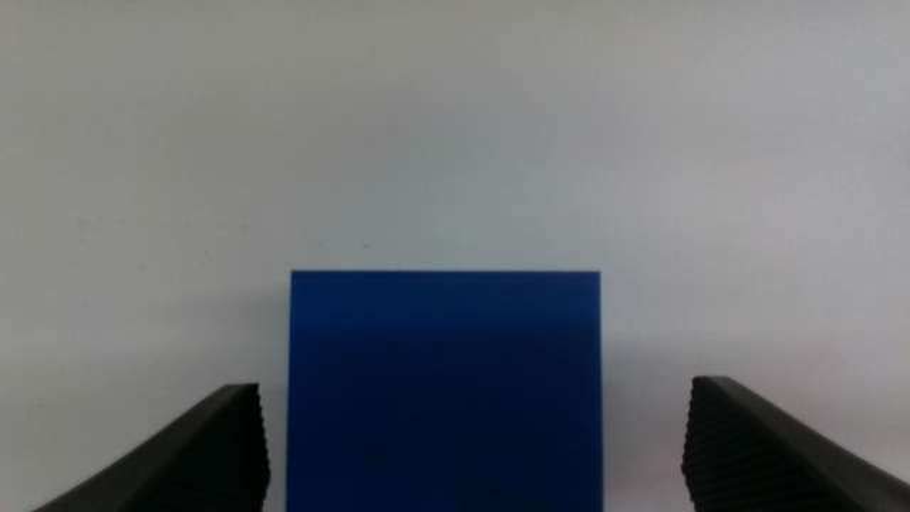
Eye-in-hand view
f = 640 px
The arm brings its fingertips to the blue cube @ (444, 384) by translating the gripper 1 centimetre to the left, 2 centimetres up and 1 centimetre back.
